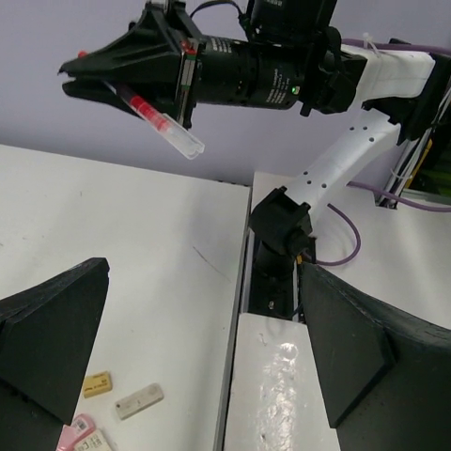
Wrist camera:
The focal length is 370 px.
whats the distance to the pink eraser from the gripper fingers
Tell me briefly.
Answer: About 360mm.
